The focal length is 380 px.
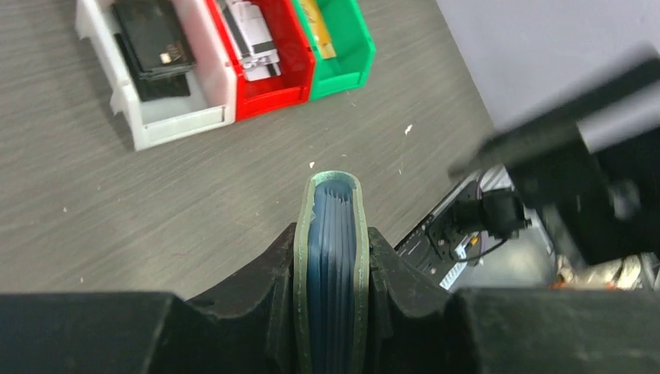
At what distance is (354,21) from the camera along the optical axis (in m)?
0.57

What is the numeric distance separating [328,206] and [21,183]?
383 mm

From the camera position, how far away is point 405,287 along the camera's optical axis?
82 mm

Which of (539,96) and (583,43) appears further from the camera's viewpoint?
(539,96)

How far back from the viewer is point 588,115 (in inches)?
8.19

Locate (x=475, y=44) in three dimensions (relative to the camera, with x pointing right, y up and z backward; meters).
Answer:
(0.331, 0.323, -0.843)

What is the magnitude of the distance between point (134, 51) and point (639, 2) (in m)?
0.79

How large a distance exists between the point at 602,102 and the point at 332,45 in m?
0.48

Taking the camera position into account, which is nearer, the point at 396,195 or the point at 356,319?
the point at 356,319

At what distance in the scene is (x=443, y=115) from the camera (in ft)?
2.54

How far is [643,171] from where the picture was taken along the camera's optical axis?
0.21 m

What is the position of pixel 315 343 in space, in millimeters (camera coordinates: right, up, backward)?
(-4, -43, -105)

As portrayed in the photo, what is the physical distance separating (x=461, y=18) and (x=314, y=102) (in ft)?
1.55

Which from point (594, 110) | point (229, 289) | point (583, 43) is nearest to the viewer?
point (229, 289)

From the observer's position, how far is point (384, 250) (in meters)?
0.11

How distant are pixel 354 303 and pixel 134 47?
1.428 feet

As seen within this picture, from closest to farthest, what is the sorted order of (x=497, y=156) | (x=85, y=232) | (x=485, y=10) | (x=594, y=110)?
(x=594, y=110) → (x=497, y=156) → (x=85, y=232) → (x=485, y=10)

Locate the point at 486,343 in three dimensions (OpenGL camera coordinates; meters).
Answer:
(0.014, -0.014, -0.033)

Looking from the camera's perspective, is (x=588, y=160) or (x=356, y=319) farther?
(x=588, y=160)

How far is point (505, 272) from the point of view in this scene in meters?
0.80

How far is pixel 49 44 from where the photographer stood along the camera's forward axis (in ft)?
1.31

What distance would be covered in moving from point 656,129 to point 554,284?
820mm

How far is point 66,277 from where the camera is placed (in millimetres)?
374
